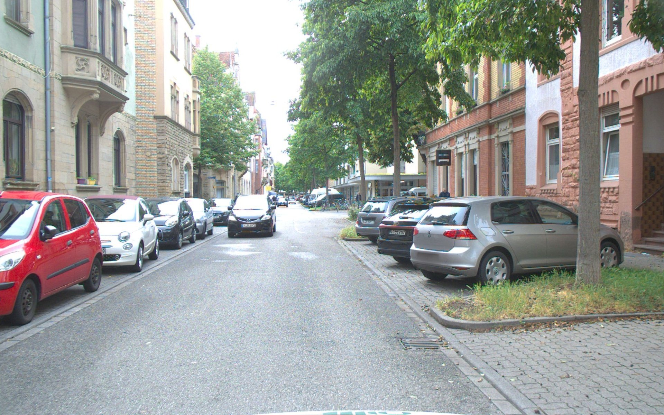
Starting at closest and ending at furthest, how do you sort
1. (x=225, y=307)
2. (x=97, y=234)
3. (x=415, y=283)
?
1. (x=225, y=307)
2. (x=97, y=234)
3. (x=415, y=283)

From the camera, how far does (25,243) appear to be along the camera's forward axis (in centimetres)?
679

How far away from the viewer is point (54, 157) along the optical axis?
49.3 ft

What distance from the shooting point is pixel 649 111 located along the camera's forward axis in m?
13.6

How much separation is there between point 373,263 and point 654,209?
277 inches

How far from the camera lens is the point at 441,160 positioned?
28830 millimetres

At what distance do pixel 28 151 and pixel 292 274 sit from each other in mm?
8022

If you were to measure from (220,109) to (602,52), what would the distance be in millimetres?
46053

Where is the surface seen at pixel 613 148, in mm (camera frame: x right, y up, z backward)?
(7573, 1459, -15327)

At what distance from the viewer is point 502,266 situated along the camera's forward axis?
898cm

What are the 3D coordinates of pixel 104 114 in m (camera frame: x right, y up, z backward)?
(-7.74, 2.84, -18.53)

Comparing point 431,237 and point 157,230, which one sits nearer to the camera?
point 431,237

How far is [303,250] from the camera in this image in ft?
52.8

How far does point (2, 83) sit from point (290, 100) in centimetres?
2335

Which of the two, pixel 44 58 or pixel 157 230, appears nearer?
pixel 157 230

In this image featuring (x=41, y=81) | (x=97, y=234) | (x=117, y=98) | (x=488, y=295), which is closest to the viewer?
(x=488, y=295)

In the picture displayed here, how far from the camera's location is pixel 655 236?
13377 mm

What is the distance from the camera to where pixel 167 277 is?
10739 mm

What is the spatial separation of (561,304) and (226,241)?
14.2 meters

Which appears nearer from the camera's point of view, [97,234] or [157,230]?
[97,234]

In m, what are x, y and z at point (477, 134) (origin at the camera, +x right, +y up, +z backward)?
(6.30, 3.01, -25.09)

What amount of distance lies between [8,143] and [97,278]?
656 centimetres

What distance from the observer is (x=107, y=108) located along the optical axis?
18.6m
